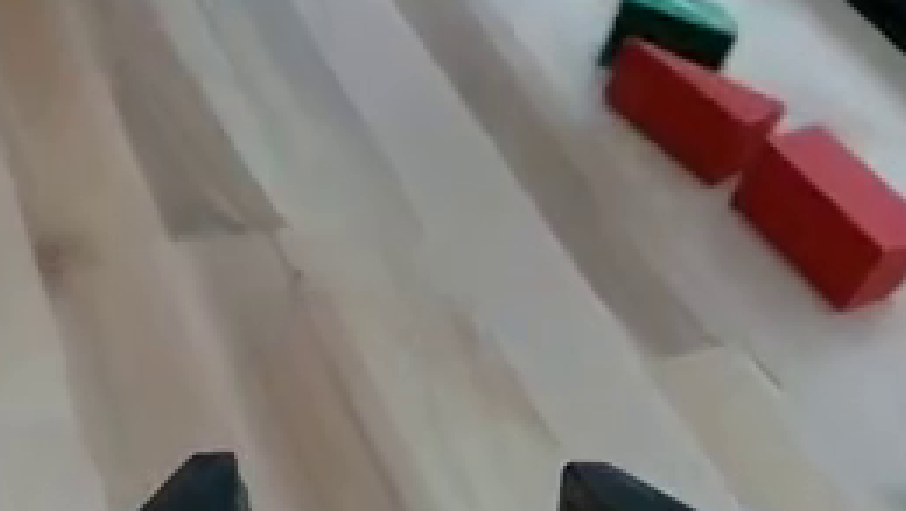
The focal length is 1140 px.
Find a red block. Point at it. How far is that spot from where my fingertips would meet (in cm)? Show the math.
Where the fingertips would meet: at (418, 502), depth ≈ 10.9 cm
Red block: at (855, 236), depth ≈ 38.3 cm
Ahead = object depth − fingertip depth = 38.3 − 10.9 = 27.4 cm
Right of the fingertips ≈ 17.4 cm
Down from the fingertips ≈ -4.3 cm
Distance = √(ahead² + right² + down²) = √(27.4² + 17.4² + (-4.3)²) = 32.7 cm
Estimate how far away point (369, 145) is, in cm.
42.0
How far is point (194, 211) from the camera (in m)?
0.38
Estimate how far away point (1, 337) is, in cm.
33.5
